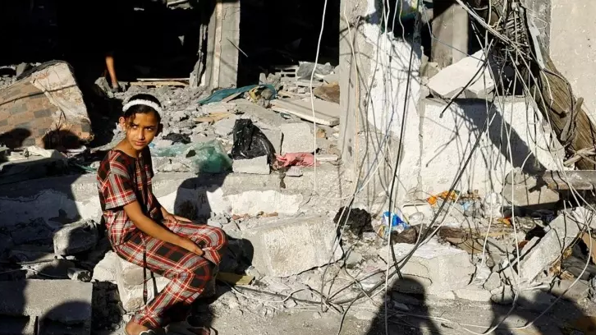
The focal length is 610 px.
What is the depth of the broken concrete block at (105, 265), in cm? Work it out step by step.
Edge pixels: (110, 250), (106, 282)
Real size ~ 23.6 cm
Size in the image = sqrt((110 - 106)**2 + (282 - 250)**2) = 32 px
Depth = focal length * real size / size in the image = 610 * 23.6 / 32 = 449.9 cm
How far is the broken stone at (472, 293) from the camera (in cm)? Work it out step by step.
Edge pixels: (453, 292), (491, 295)
Real size ~ 29.9 cm
Size in the image = sqrt((491 - 453)**2 + (295 - 292)**2) = 38 px
Depth = focal length * real size / size in the image = 610 * 29.9 / 38 = 480.0 cm
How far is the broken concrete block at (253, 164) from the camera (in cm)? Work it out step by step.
Edge pixels: (231, 165), (269, 165)
Real size ~ 38.2 cm
Size in the image = 269 - 231 = 38 px
Depth = focal length * real size / size in the image = 610 * 38.2 / 38 = 613.2 cm
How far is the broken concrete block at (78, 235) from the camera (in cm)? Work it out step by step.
Edge pixels: (53, 243), (98, 232)
Real size ~ 37.8 cm
Size in the image = sqrt((98 - 53)**2 + (243 - 232)**2) = 46 px
Depth = focal length * real size / size in the image = 610 * 37.8 / 46 = 501.3 cm
